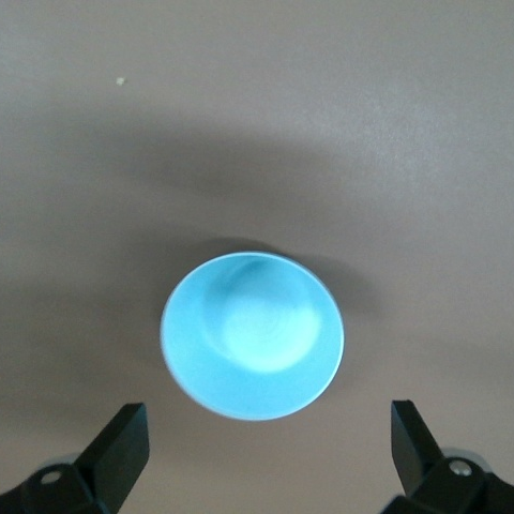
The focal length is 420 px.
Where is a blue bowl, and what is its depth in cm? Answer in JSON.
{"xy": [253, 331], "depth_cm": 31.6}
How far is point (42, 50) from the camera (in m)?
0.274
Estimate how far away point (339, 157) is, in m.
0.285
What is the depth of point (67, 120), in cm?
28.4
